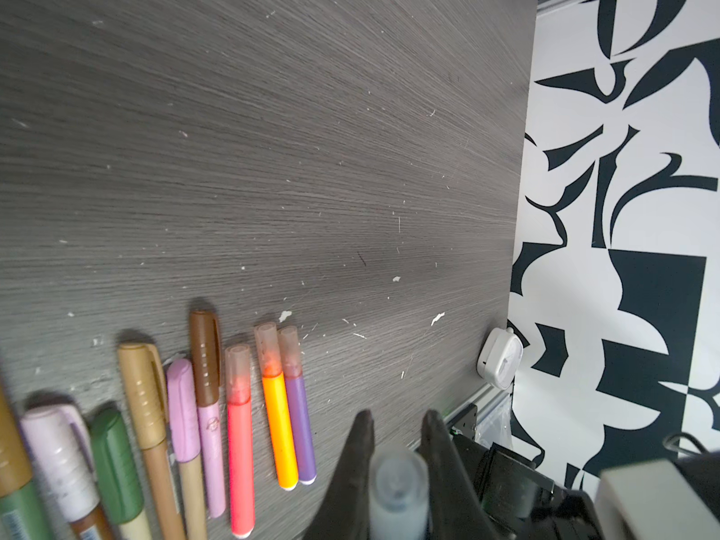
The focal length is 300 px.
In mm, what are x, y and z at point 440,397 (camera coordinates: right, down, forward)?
(122, 176, 444)

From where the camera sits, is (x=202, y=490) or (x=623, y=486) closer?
(x=623, y=486)

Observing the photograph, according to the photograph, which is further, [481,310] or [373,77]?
[481,310]

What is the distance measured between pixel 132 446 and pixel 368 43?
327 mm

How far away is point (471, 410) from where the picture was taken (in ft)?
1.663

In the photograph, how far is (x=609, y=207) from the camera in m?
0.519

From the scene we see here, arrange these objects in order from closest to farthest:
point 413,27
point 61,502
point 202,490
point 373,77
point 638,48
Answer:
point 61,502 → point 202,490 → point 373,77 → point 413,27 → point 638,48

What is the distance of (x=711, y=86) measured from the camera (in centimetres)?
41.0

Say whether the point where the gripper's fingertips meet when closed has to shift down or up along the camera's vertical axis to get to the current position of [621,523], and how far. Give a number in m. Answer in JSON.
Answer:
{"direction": "down", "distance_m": 0.020}

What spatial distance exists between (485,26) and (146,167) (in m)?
0.469

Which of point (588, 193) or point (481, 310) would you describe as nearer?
point (481, 310)

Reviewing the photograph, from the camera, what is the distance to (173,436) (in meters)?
0.197

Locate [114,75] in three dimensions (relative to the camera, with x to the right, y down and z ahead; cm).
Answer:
(-12.2, -9.2, 16.5)

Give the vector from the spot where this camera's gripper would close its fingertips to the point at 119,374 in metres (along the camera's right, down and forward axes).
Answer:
(-0.141, 0.006, 0.090)

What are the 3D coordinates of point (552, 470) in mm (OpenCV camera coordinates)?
(418, 405, 620)

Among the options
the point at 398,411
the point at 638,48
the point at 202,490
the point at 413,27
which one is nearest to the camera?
the point at 202,490

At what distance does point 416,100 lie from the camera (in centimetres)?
32.5

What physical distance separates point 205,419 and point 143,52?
201 millimetres

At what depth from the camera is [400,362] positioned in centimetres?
36.5

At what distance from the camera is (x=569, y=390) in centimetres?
58.8

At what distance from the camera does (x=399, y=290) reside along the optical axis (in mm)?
346

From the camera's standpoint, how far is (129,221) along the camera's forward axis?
178 mm

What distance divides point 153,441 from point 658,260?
0.709 m

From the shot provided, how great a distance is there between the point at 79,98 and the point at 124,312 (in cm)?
10.1

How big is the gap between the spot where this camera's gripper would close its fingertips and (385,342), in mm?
247

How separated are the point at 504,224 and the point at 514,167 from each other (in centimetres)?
10.6

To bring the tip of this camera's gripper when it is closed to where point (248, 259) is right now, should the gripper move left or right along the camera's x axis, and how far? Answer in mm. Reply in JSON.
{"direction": "left", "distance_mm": 88}
